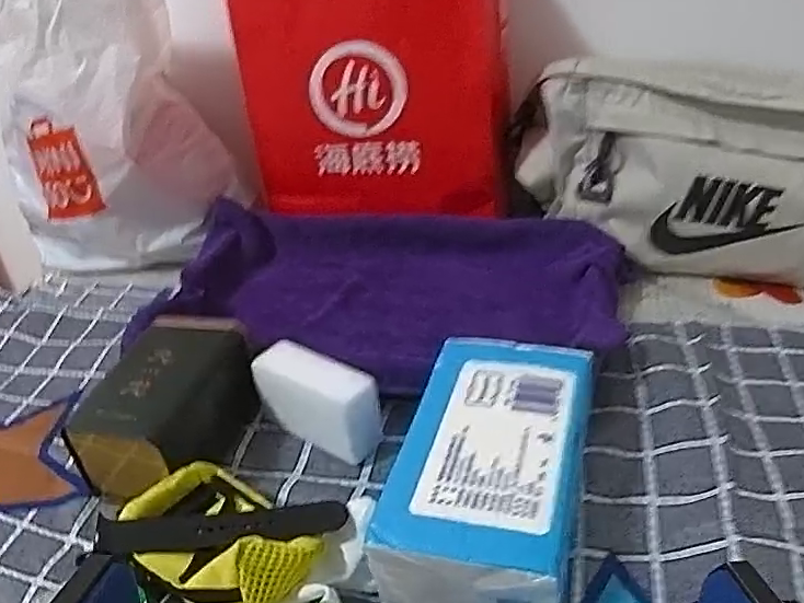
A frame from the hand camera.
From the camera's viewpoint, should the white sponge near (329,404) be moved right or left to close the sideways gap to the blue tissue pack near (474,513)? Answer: right
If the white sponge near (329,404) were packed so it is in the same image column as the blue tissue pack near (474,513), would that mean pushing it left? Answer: no
